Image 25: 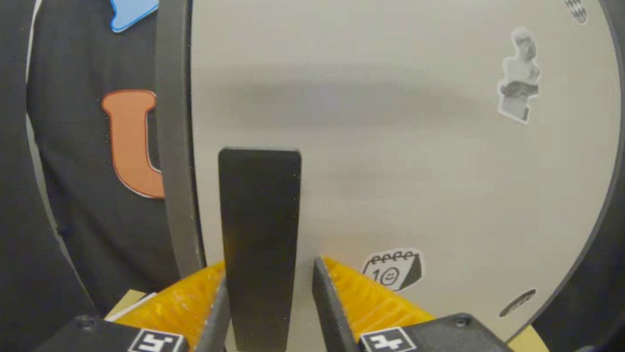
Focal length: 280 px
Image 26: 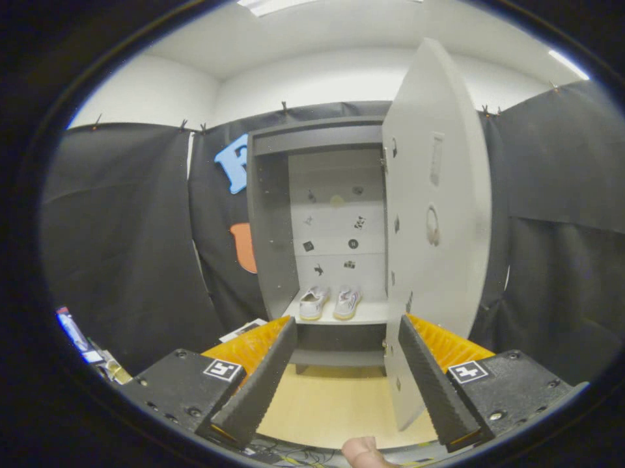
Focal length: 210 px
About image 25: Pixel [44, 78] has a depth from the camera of 45 cm.
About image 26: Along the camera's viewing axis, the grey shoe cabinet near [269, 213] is 64 cm out.
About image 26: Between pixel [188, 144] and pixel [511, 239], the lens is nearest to pixel [511, 239].
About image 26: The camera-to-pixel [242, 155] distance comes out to 106 cm.
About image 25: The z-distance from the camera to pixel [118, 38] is 49 cm.
